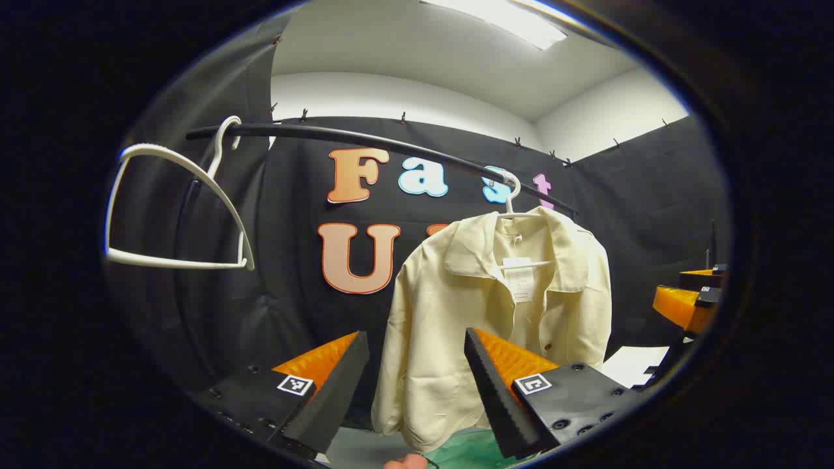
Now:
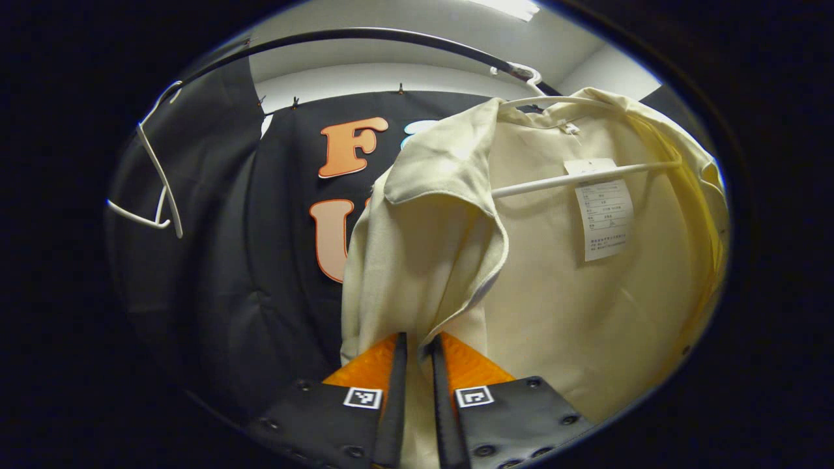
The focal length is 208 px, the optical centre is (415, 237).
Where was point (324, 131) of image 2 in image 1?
[332, 155]
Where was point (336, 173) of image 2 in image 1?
[343, 200]
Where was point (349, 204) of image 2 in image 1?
[353, 229]
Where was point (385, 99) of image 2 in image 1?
[388, 126]
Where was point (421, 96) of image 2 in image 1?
[419, 127]
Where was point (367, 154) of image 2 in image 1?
[370, 185]
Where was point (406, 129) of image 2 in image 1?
[404, 164]
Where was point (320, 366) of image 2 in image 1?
hidden
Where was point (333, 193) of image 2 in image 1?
[339, 216]
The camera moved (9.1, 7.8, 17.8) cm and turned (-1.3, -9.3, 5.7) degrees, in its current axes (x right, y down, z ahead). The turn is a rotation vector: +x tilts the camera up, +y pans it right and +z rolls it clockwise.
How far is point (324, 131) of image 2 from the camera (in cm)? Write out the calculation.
In image 1: (332, 155)
Lens distortion: too large to triangulate
Depth ≈ 69.9 cm
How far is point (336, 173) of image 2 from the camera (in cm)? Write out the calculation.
In image 1: (343, 200)
Lens distortion: too large to triangulate
Depth ≈ 64.5 cm
